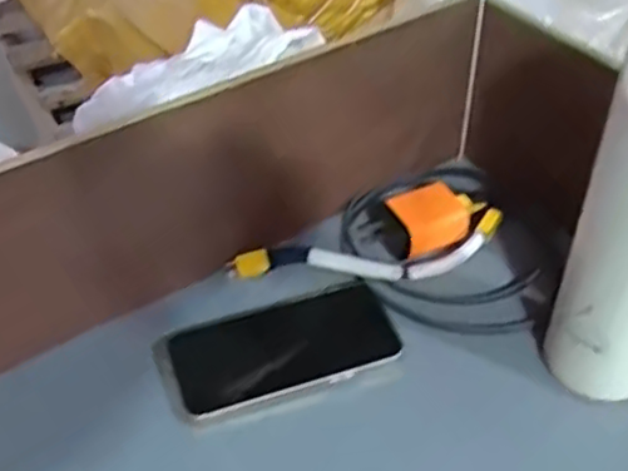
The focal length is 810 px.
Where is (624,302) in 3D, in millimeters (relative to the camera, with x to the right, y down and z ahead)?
(173, 37, 450)

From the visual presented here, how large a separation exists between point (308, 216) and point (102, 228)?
0.166 metres

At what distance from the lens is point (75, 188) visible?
476 millimetres

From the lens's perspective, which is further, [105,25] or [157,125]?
[105,25]

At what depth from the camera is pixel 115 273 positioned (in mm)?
542

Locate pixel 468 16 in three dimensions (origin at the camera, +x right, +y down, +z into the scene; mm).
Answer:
(113, -160, 594)

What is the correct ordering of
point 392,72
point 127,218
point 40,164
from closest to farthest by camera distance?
point 40,164
point 127,218
point 392,72

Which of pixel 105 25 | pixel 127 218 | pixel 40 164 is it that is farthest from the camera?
pixel 105 25

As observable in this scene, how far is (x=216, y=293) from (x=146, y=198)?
3.83 inches

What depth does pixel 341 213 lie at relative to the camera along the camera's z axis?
2.073ft

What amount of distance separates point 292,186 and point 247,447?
189 mm

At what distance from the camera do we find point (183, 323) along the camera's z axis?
1.840 feet

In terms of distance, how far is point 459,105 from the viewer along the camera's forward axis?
0.641 metres

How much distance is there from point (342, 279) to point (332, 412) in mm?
103

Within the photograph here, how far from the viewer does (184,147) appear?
0.506 metres

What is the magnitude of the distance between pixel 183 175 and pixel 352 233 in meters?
0.153

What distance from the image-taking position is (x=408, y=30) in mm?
571

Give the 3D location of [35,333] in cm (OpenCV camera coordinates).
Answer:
(-18.1, 6.4, 53.2)

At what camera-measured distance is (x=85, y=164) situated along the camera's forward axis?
1.541 ft

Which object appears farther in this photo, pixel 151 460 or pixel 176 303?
pixel 176 303

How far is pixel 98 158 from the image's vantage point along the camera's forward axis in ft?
1.545

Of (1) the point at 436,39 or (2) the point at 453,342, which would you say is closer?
(2) the point at 453,342

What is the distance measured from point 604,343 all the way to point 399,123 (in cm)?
23.4
